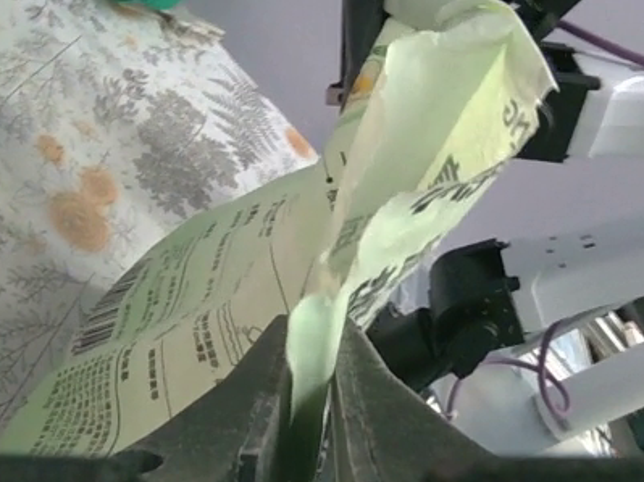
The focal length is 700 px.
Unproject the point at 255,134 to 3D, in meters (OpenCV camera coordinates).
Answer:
(-0.067, -0.109, 0.708)

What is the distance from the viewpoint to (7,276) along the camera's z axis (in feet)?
1.22

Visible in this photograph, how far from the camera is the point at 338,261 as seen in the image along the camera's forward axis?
13.7 centimetres

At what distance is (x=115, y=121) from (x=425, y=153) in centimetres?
41.9

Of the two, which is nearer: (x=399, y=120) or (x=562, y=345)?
(x=399, y=120)

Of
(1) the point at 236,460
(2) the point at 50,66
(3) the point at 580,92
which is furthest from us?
(2) the point at 50,66

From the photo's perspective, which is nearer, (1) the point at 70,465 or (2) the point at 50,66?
(1) the point at 70,465

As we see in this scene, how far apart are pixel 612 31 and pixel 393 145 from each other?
69.2 cm

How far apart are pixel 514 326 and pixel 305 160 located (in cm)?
31.8

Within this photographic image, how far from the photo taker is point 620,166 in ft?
2.71

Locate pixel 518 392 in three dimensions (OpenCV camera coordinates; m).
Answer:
(0.255, 0.196, 0.897)

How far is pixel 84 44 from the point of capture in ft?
1.80

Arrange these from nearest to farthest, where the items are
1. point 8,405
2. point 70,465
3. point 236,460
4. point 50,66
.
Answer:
point 70,465 → point 236,460 → point 8,405 → point 50,66

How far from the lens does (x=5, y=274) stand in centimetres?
37.3

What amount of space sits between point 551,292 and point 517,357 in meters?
0.44

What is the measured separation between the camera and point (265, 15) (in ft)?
2.60

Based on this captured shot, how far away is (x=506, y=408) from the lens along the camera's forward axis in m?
0.83

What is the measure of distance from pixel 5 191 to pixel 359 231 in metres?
0.32

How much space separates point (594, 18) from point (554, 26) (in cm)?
38.3

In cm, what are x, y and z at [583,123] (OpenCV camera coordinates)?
(16.3, -7.4, 43.1)

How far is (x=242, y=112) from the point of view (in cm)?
70.8

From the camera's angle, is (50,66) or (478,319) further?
(478,319)

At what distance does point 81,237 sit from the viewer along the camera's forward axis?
43.2 cm
